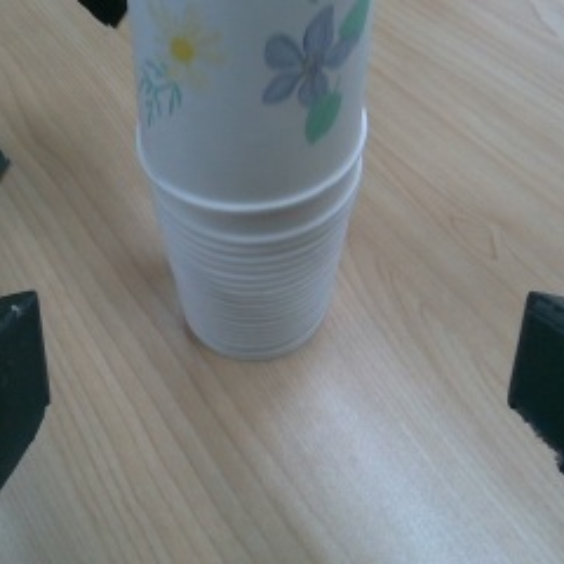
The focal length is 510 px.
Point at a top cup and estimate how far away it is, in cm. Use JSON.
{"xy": [252, 64], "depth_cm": 11.1}
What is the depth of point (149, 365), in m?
0.24
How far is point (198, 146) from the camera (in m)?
0.13
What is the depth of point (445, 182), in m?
0.29
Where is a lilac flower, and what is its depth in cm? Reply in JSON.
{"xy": [299, 64], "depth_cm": 11.3}
